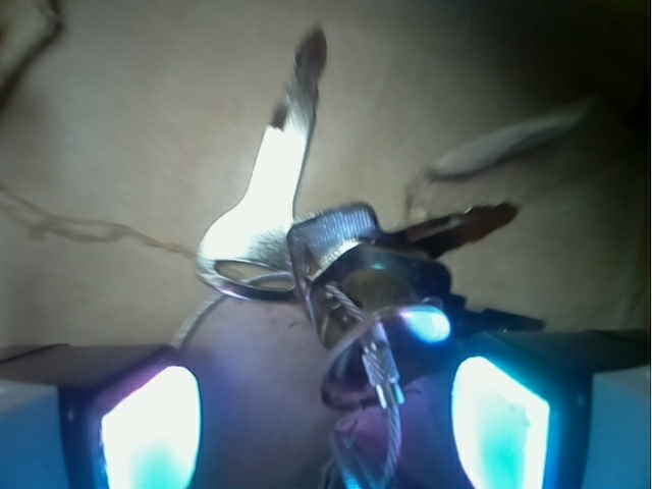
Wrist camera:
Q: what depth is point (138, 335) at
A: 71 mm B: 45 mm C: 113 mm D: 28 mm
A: A
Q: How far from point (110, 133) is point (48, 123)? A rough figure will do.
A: 15 mm
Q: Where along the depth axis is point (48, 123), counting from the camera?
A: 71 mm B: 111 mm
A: A
